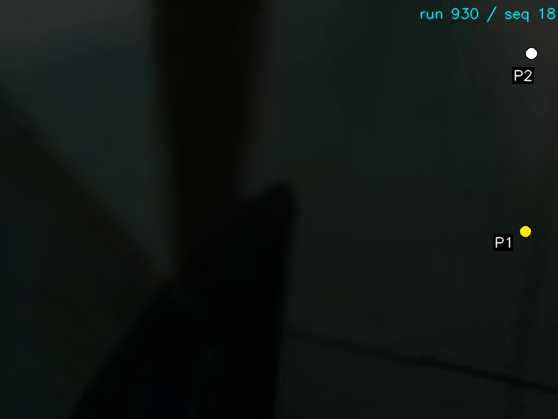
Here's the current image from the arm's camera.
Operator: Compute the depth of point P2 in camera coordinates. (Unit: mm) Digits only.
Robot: 768
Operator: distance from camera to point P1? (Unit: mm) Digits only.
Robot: 714
